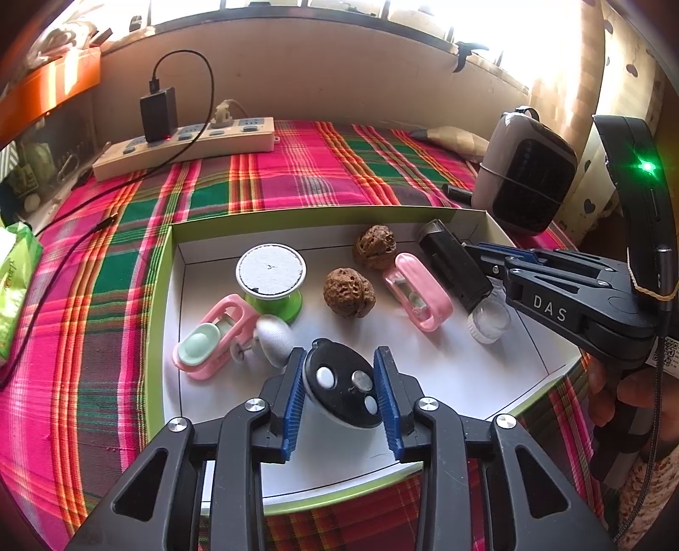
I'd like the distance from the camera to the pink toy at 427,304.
About 0.14 m
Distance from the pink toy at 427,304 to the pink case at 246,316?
About 0.10 m
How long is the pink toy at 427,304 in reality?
About 0.04 m
